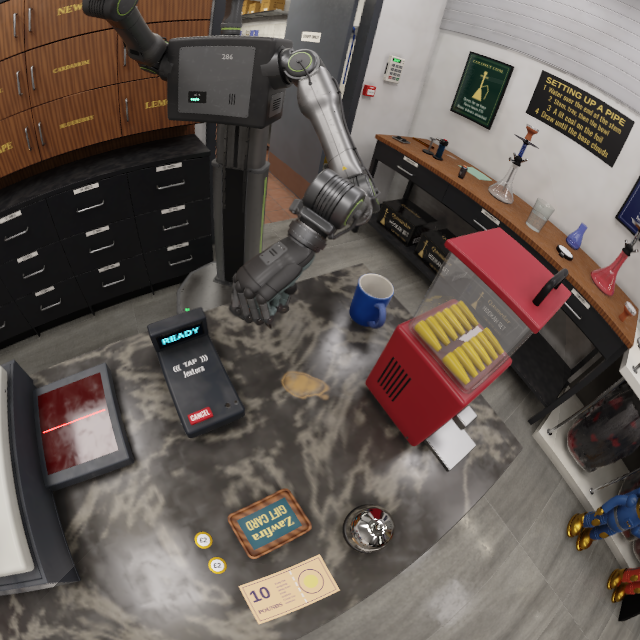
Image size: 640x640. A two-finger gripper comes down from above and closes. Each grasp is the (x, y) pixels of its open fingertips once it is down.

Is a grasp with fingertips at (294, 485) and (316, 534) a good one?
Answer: No

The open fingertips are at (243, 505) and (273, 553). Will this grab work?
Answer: Yes

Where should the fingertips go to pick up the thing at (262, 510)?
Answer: [[255, 499], [278, 550]]

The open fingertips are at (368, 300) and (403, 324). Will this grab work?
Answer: No

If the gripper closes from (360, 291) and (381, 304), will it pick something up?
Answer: No

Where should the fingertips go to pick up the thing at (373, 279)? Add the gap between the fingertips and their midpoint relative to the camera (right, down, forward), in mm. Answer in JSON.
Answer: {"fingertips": [[353, 288], [389, 307]], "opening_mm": 90, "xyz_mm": [112, -48, 674]}

